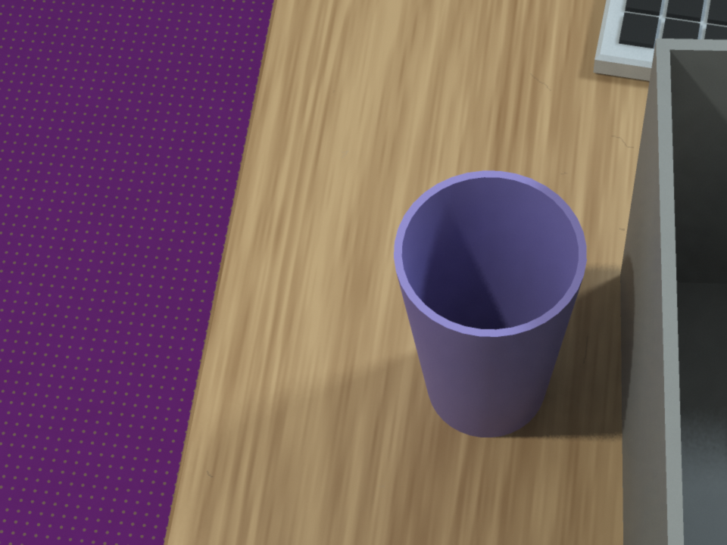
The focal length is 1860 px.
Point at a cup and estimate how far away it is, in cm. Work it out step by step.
Pixel: (488, 281)
Edge pixels: (397, 273), (566, 328)
Size in pixels = √((566 - 397)² + (328 - 273)²) = 178 px
Physical size ≈ 6.8 cm
Distance = focal length · physical size / size in pixels = 1860 · 6.8 / 178 = 71.1 cm
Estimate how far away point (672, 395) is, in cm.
59.1
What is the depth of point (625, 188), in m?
0.830
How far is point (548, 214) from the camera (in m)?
0.708
